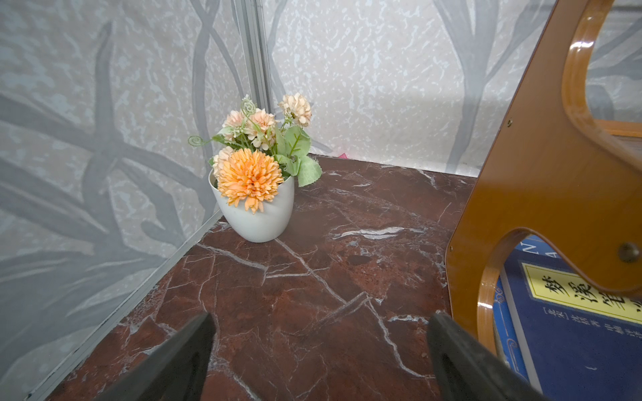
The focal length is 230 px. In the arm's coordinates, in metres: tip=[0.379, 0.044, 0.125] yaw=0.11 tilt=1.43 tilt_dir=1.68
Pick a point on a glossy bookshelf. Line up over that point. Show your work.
Glossy bookshelf: pixel (541, 194)
Going straight down, the gripper lands: below the picture
Gap right in the picture ~ 0.121 m
Gap up in the picture ~ 0.052 m
Picture right, in the arm's axes = (cos(yaw), sin(yaw)) = (cos(0.11), sin(0.11)) = (0.994, 0.110)
Picture up, in the arm's axes = (-sin(yaw), cos(yaw)) = (-0.110, 0.994)
Move = gap right * picture right + gap up * picture up = 0.121 * (0.994, 0.110) + 0.052 * (-0.110, 0.994) = (0.115, 0.065) m
New position = tip + move = (0.379, 0.044) + (0.115, 0.065) = (0.494, 0.109) m
Length of the move = sqrt(0.115**2 + 0.065**2) = 0.132 m
Already lined up (within 0.02 m)? 0.132 >= 0.02, so no
